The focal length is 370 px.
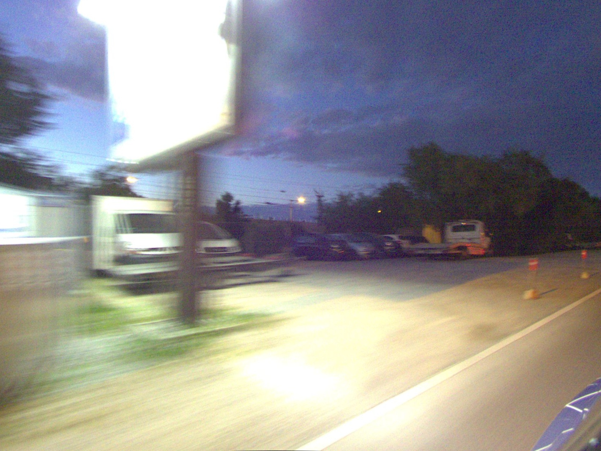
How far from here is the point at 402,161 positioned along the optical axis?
29.8 m

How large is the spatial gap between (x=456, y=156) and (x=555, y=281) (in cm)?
1636

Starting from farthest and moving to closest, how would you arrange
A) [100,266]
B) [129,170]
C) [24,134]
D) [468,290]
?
[24,134]
[100,266]
[468,290]
[129,170]

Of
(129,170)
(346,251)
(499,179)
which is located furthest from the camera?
(499,179)

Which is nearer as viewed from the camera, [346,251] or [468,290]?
[468,290]

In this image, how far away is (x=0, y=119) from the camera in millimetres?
13145

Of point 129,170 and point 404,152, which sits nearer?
point 129,170

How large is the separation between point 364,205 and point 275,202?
11.8m

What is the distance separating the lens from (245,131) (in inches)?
186

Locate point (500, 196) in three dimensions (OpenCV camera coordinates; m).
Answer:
(13.43, -1.90, 26.05)

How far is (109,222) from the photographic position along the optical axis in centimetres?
1146

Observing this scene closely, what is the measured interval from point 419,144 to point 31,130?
78.9 feet

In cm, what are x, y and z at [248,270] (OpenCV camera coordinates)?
(-145, 119, 1023)

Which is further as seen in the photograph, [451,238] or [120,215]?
[451,238]

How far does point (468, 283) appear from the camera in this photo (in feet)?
35.5

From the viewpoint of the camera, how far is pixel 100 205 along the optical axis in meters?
11.4

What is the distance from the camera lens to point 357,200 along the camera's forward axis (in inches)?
1064

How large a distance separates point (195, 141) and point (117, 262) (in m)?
6.97

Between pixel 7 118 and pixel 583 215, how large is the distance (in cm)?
4186

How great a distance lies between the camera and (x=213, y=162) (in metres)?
5.52

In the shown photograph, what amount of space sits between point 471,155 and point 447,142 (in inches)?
113

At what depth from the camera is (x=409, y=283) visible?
34.8 ft

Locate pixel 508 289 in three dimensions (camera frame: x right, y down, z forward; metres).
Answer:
(5.09, 1.53, 9.52)
